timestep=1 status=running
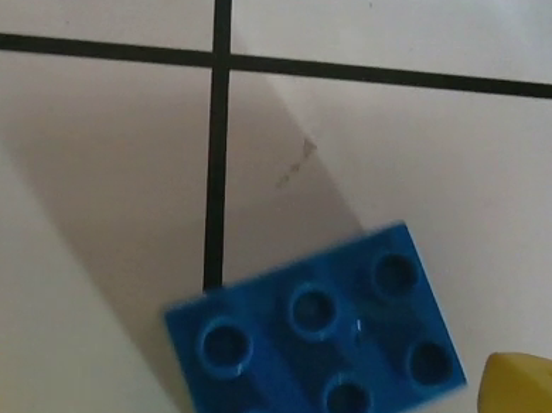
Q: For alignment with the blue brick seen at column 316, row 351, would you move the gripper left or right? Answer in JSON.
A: {"result": "right"}
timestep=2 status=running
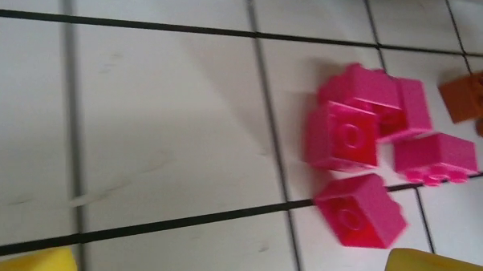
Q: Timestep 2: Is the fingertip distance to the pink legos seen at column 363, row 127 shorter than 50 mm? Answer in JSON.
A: {"result": false}
